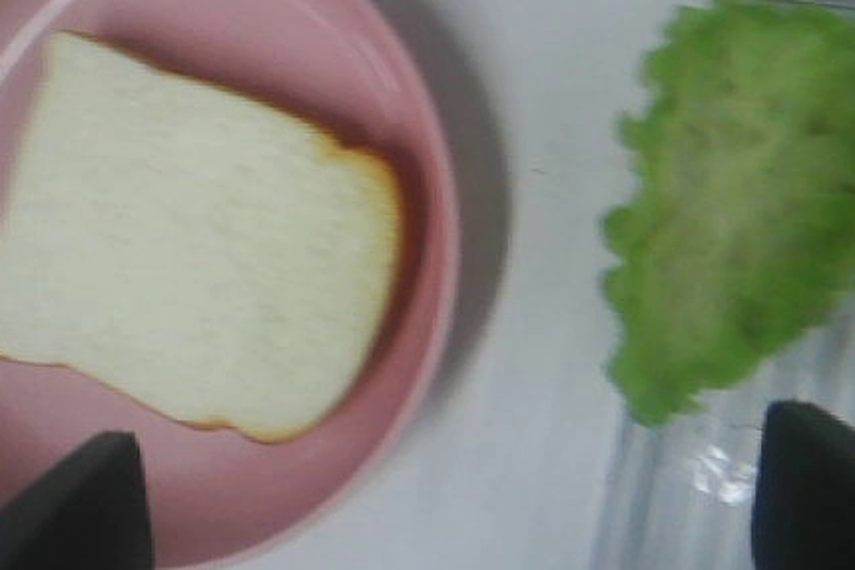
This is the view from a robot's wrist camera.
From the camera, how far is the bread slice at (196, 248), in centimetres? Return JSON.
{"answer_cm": 30.3}
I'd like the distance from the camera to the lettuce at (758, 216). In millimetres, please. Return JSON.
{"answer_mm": 266}
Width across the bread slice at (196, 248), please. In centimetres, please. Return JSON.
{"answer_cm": 12.8}
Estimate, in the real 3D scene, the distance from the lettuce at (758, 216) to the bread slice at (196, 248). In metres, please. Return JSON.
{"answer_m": 0.163}
